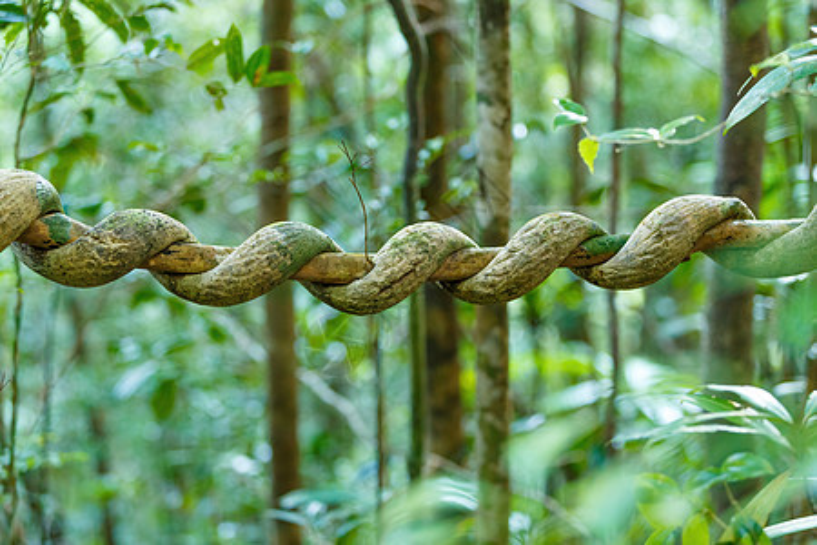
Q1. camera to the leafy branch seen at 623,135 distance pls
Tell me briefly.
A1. Approximately 0.958 meters.

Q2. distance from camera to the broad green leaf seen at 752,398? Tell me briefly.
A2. 1.023 meters or so.

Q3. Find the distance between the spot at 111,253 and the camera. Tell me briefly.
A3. It's about 0.845 meters away.

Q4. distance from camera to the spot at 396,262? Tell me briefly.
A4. The depth is 0.888 meters.

